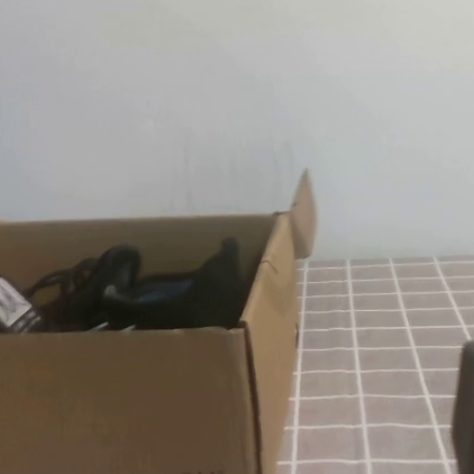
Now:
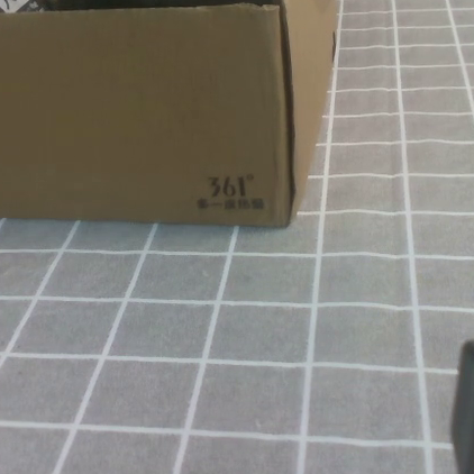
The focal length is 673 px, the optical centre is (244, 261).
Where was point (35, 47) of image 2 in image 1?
[30, 363]
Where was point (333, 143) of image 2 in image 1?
[299, 426]
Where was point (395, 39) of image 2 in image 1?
[353, 322]
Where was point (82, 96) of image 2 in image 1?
[68, 402]
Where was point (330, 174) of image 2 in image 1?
[298, 460]
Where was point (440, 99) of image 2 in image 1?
[396, 381]
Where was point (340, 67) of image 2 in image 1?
[305, 349]
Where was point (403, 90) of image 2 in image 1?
[362, 372]
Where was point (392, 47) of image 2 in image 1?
[350, 329]
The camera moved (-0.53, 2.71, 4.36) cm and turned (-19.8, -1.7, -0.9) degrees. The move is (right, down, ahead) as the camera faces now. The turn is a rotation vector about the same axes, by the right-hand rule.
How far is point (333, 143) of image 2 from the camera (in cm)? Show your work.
In image 1: (299, 426)
Lens distortion: small
With the camera's turn undone = (299, 426) rotated by (19.8, 1.7, 0.9) degrees = (317, 191)
Disparity in y = 191 - 143 = 48 px
Pixels from centre = 191 - 261 = -70 px
Depth = (focal length · move down - pixels from centre · move ahead) / disparity = (673 · 2.71 - (-70) · 4.36) / 48 = (1823.83 - (-305.2)) / 48 = 2129.03 / 48 = 44.4 cm
